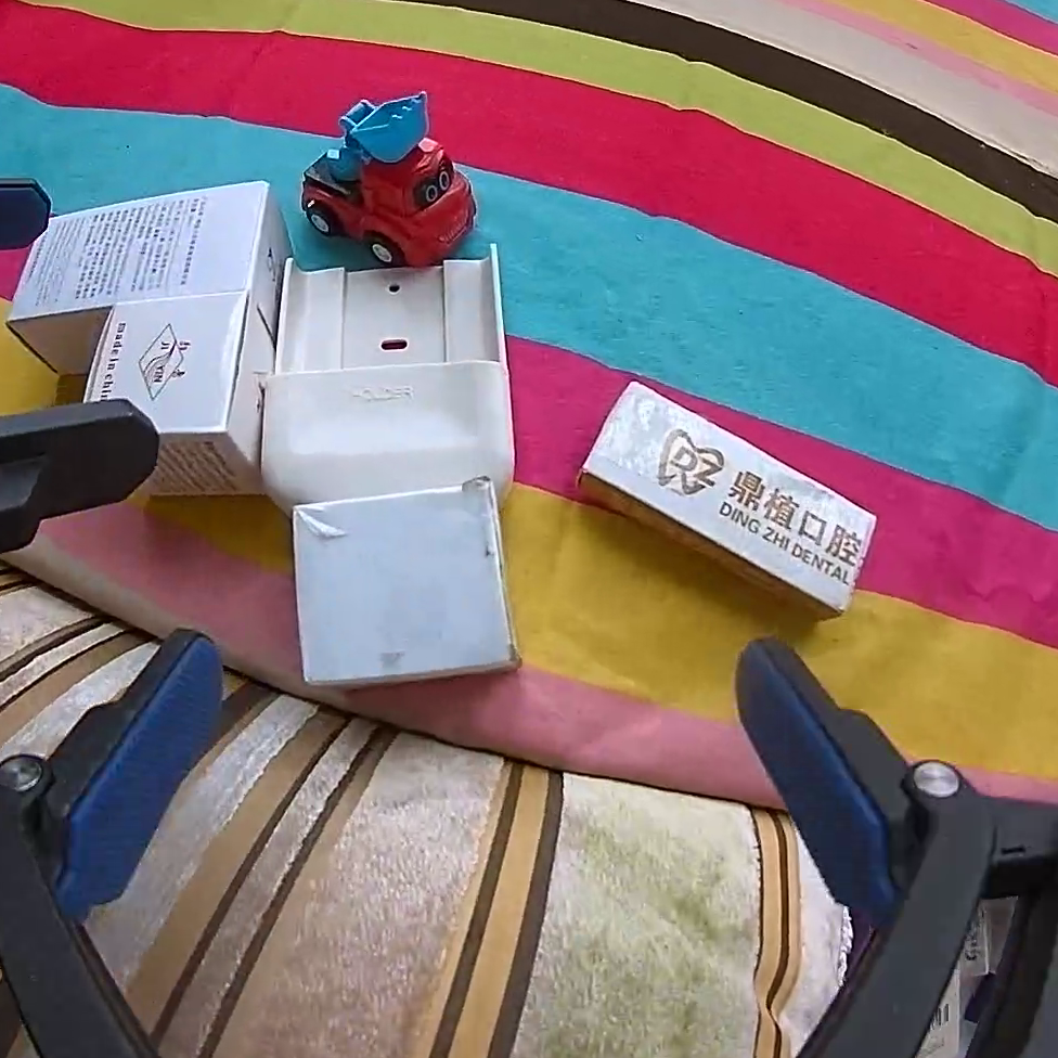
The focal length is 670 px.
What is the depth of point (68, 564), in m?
0.172
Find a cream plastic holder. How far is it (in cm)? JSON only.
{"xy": [389, 396], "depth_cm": 16.4}
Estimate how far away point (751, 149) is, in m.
0.237
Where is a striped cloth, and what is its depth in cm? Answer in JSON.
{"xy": [823, 137], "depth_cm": 24.4}
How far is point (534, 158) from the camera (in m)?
0.231
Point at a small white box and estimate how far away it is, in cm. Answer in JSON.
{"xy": [401, 582], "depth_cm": 13.7}
